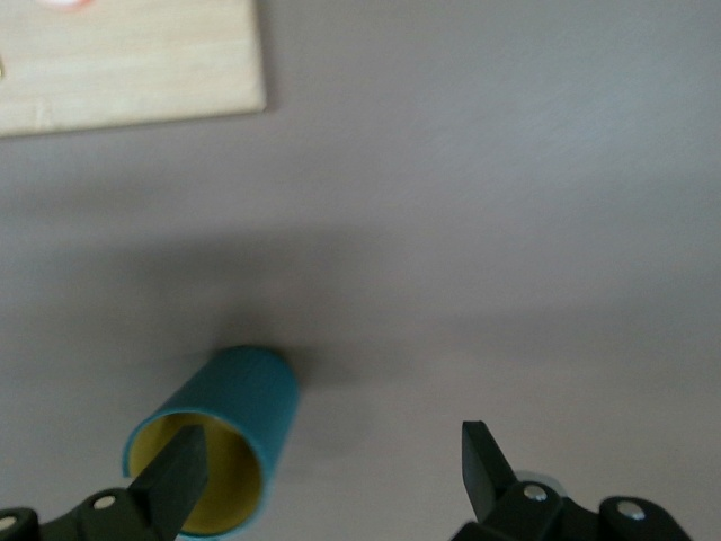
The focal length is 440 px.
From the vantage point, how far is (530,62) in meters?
0.269

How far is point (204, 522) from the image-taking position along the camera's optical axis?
0.228m

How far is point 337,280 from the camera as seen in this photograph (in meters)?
0.303

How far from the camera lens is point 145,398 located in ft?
1.056

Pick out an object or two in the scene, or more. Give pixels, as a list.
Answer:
- cup (225,433)

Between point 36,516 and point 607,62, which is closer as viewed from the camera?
point 36,516

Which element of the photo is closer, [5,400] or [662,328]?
[662,328]

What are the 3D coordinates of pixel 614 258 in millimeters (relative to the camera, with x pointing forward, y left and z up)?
(289, -168, 9)

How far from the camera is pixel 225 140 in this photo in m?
0.287

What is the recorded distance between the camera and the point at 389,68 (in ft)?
0.901

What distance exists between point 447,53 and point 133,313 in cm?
27.6

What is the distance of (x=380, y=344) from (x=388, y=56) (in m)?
0.190

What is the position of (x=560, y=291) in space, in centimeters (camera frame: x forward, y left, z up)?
(29.5, -13.4, -1.3)

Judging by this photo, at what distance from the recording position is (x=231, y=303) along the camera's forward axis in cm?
30.8

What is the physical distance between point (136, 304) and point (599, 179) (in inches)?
12.84

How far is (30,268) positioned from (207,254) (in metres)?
0.129

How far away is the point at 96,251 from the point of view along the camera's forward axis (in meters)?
0.302
